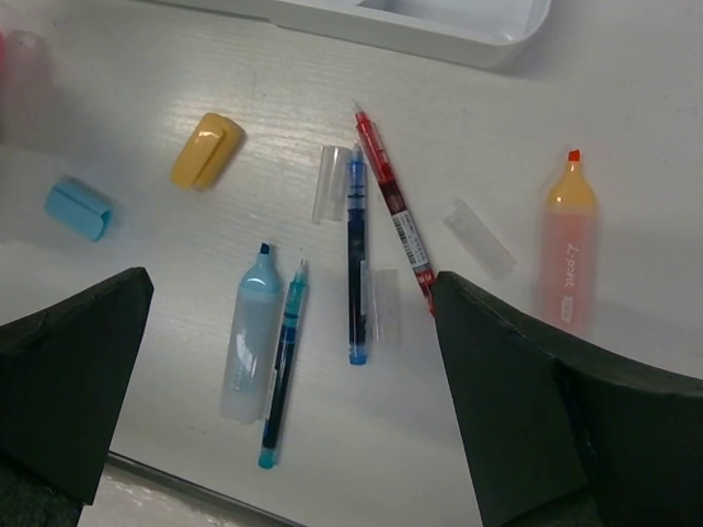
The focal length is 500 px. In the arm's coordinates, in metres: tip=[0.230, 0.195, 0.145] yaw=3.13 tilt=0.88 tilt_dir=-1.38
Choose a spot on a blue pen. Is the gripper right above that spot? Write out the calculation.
Blue pen: pixel (287, 349)
Going straight down, the gripper lands at: (356, 251)
Offset right in the picture ≈ -0.039 m
Offset up in the picture ≈ -0.055 m
Picture right, in the arm's axes = (cos(yaw), sin(yaw)) = (cos(3.13), sin(3.13)) = (-1.000, 0.012)
Picture up, in the arm's axes = (-sin(yaw), cos(yaw)) = (-0.012, -1.000)
Move = offset right × picture right + offset up × picture up = -0.039 × (-1.000, 0.012) + (-0.055) × (-0.012, -1.000) = (0.040, 0.055) m
New position = tip + move = (0.230, 0.195) + (0.040, 0.055) = (0.270, 0.250) m
Length of the move = √(0.040² + 0.055²) = 0.068 m
Lined up (within 0.02 m)? 0.068 ≥ 0.02, so no
